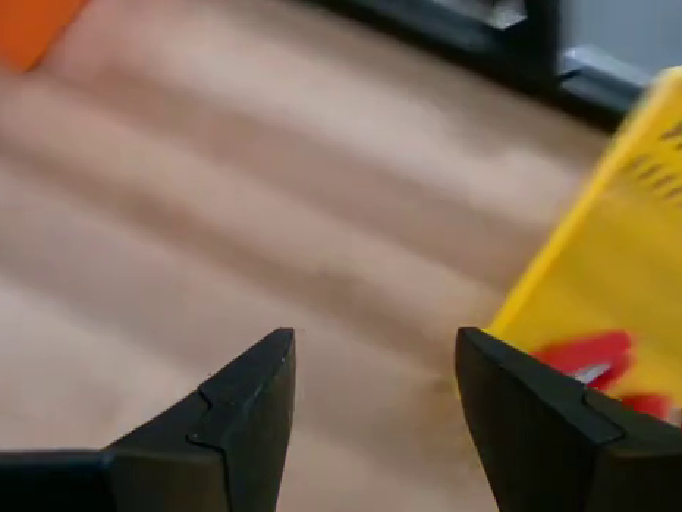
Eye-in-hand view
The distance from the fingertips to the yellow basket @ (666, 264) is 0.17 m.
